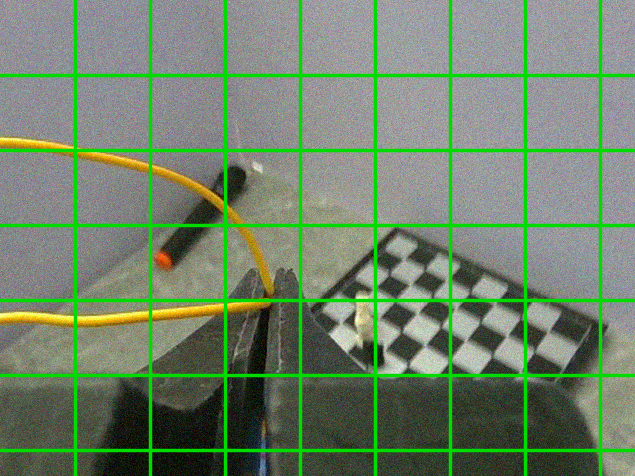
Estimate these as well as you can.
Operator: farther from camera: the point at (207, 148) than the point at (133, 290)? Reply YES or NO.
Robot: YES
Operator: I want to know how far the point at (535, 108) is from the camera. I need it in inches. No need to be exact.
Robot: 23 inches
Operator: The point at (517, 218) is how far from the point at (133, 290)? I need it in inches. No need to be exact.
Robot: 23 inches
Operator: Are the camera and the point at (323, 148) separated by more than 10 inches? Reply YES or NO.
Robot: YES
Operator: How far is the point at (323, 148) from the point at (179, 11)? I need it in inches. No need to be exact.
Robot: 13 inches
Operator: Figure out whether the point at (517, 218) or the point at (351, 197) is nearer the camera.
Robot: the point at (517, 218)
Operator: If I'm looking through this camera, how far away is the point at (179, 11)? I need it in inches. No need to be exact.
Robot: 33 inches
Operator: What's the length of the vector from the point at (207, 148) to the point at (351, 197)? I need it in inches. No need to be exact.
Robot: 12 inches
